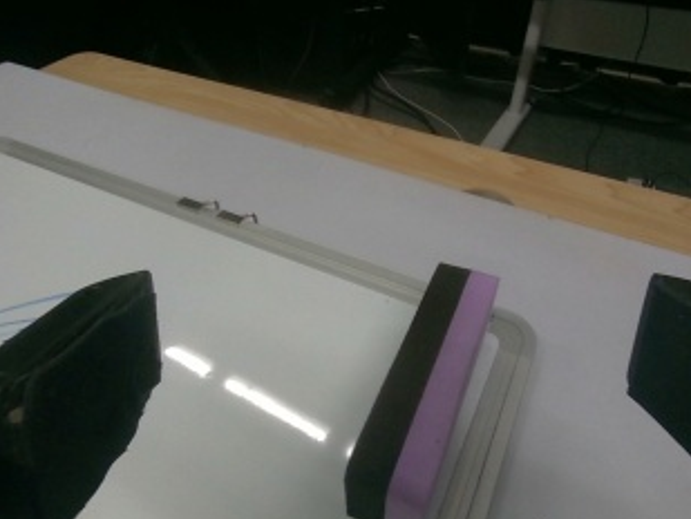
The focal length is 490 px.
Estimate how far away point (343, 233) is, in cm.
32.7
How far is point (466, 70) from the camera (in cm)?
192.7
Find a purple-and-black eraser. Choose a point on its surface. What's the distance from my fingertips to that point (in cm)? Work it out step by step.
Where the fingertips would meet: pixel (382, 292), depth ≈ 11.2 cm
Purple-and-black eraser: pixel (399, 455), depth ≈ 16.0 cm
Ahead = object depth - fingertip depth = 16.0 - 11.2 = 4.8 cm
Right of the fingertips ≈ 1.0 cm
Down from the fingertips ≈ 5.7 cm
Total distance = √(ahead² + right² + down²) = √(4.8² + 1.0² + 5.7²) = 7.5 cm
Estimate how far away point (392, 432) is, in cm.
16.6
